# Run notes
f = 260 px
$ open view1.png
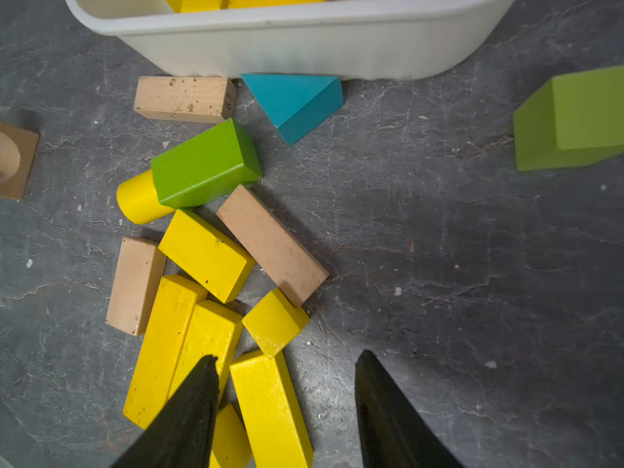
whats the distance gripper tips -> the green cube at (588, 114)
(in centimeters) 15.3
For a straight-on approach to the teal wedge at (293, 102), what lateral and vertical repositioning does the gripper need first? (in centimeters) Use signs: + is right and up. [0.4, 8.1]
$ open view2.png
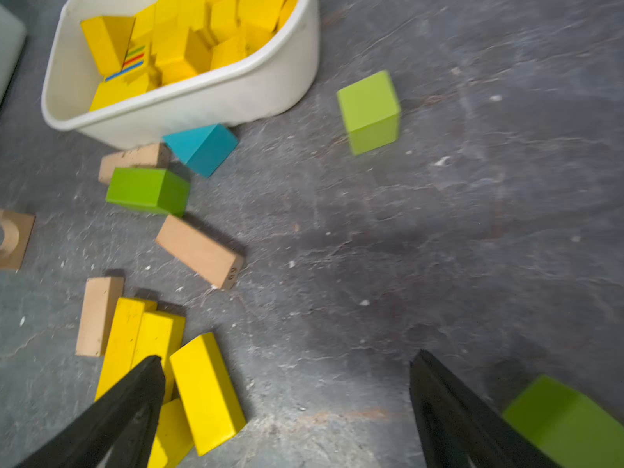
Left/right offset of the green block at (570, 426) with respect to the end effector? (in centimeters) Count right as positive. 11.0
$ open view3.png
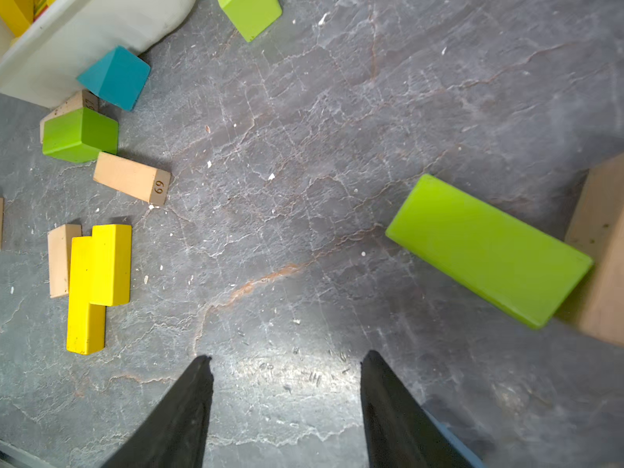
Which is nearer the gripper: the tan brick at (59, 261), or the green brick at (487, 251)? green brick
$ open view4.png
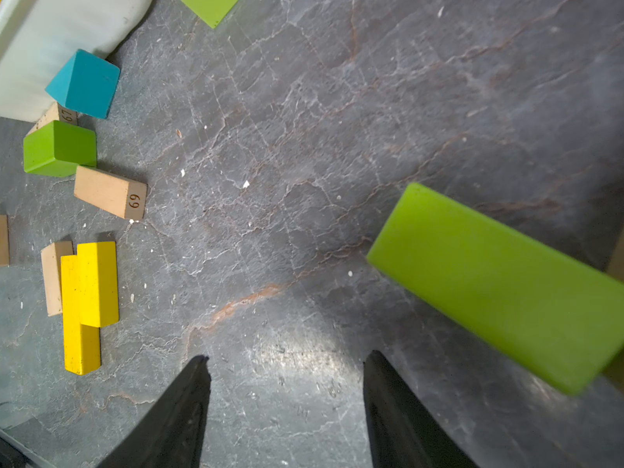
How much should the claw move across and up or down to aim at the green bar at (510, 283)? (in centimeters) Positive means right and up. [6.0, 4.4]
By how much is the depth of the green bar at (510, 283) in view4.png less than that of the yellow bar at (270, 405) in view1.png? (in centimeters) 8.0
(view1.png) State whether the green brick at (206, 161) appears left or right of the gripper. left
